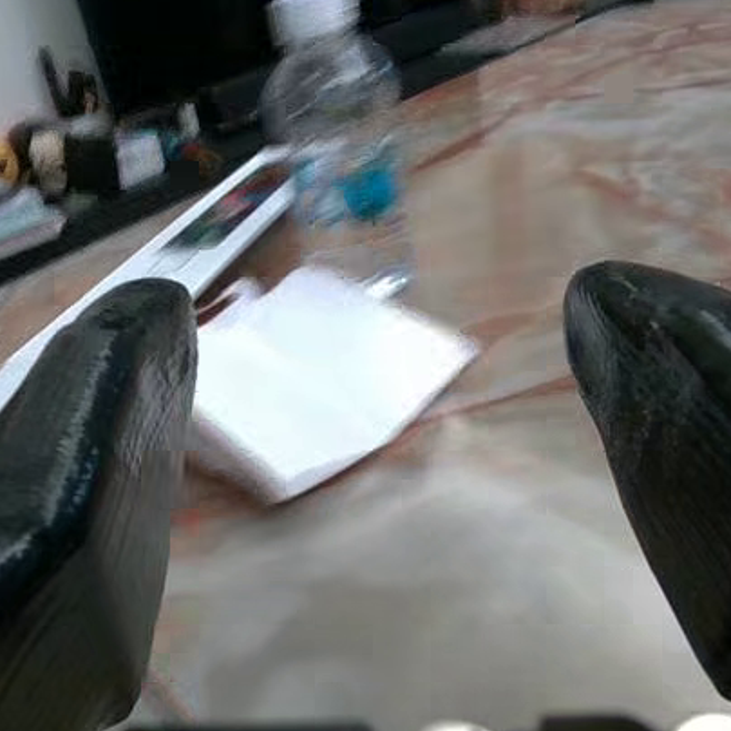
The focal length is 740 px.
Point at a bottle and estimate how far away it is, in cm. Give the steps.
Pixel: (333, 91)
Edge pixels: (279, 141), (393, 132)
Size in pixels = sqrt((393 - 279)^2 + (141 - 132)^2) = 114 px
Physical size: about 4.8 cm
Distance from the camera = focal length * physical size / size in pixels = 740 * 4.8 / 114 = 31.2 cm
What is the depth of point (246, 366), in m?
0.260
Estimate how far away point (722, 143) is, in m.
0.424
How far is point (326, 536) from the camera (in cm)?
22.2
